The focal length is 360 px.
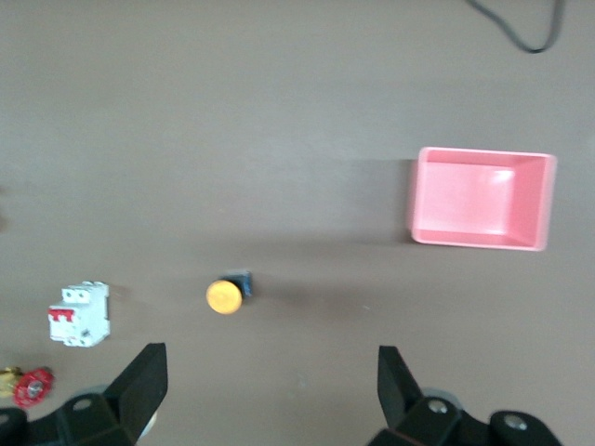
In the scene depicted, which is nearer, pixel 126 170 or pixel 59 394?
pixel 126 170

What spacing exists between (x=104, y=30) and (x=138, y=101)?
0.104 m

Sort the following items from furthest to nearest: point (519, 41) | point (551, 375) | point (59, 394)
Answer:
1. point (59, 394)
2. point (551, 375)
3. point (519, 41)

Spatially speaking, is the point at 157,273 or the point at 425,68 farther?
the point at 157,273

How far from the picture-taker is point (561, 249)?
0.471 metres

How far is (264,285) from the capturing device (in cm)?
49.7

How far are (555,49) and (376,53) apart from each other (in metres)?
0.223

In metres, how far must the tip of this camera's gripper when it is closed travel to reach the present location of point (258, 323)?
0.351

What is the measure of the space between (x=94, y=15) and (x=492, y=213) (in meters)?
0.591

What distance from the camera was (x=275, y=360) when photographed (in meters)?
0.507

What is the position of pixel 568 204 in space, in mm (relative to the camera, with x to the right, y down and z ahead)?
(351, -26, 465)

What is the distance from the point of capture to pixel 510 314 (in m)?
0.482

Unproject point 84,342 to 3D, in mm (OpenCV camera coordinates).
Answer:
(-285, 156, 472)

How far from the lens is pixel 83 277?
1.675ft

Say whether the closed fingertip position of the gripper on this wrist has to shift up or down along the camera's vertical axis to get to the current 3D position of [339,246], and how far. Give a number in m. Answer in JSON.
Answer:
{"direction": "up", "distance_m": 0.030}

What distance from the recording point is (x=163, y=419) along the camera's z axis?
52.5 cm

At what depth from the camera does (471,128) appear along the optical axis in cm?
46.3

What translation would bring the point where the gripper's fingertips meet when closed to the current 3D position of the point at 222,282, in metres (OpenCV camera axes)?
(-0.080, 0.008, 0.261)

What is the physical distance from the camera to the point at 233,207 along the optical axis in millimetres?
490

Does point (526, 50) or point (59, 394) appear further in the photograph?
point (59, 394)

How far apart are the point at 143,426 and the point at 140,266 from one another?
1.356 feet

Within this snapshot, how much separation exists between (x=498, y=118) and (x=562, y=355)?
0.331 m

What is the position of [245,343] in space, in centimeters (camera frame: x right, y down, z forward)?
(-7.6, 16.8, 50.7)

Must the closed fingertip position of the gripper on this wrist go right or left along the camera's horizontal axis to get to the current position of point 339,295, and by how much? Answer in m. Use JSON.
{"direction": "right", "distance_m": 0.065}

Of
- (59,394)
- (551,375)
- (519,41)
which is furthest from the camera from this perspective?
(59,394)

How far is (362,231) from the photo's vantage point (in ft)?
1.586

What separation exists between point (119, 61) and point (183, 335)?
0.387m
